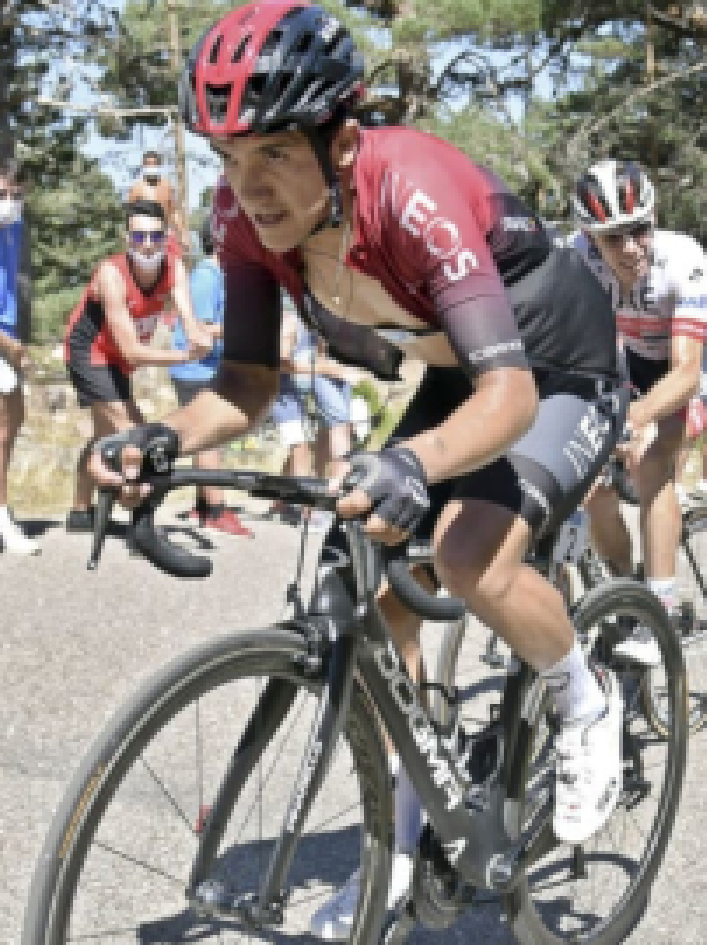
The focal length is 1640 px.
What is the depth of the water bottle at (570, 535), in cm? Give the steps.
Edges: (582, 508), (562, 563)
Physical size ≈ 15.5 cm
Size in the image = sqrt((582 - 562)^2 + (563 - 508)^2) = 59 px
Distance from the camera = focal length * physical size / size in the image = 1640 * 15.5 / 59 = 430.8 cm
